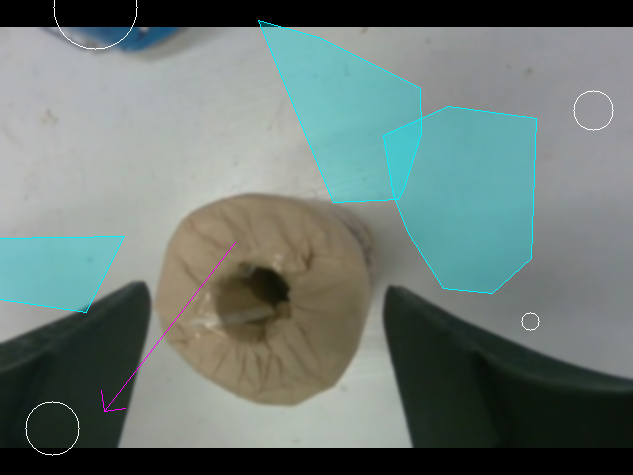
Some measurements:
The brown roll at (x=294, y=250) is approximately 10.1 cm in width.
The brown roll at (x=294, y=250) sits 18.7 cm from the camera.
